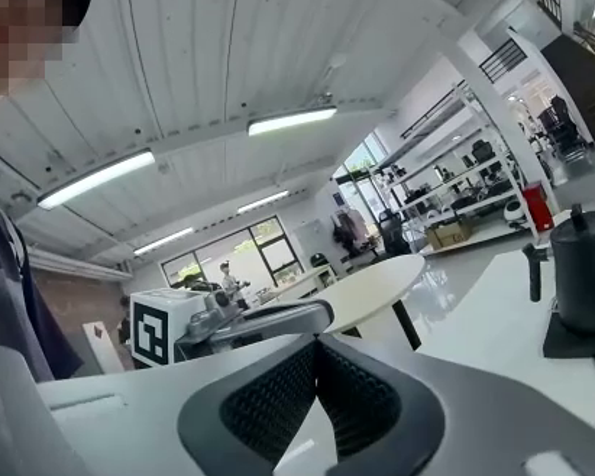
1. How far off is the point at (172, 156) from whoever took this picture in meters?
~2.48 m
2. So how much further back is the point at (265, 272) than the point at (330, 90), then in meters?
~2.51 m
3. What is the depth value of the point at (194, 256) in meters?
~4.99 m
4. Which is the more distant of the point at (407, 334) and the point at (387, 104)?
The point at (387, 104)
5. the depth at the point at (436, 342) in meters?
~0.43 m
